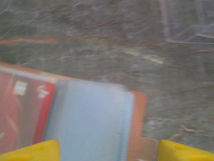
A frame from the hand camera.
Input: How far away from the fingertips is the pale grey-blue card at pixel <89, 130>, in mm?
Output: about 38 mm
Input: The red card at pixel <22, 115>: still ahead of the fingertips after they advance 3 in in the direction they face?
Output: nope
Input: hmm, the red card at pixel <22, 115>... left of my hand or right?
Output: left
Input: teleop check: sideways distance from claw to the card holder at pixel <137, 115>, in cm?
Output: 2.7 cm right
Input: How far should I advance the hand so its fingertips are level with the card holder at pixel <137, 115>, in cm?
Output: about 5.1 cm
